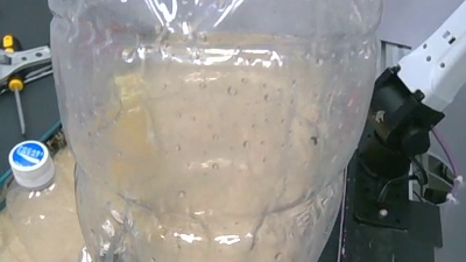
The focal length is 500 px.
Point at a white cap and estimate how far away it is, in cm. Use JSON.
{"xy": [32, 165], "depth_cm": 38.8}
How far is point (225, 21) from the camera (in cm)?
8.9
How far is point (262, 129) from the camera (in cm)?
9.7
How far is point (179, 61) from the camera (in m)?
0.09
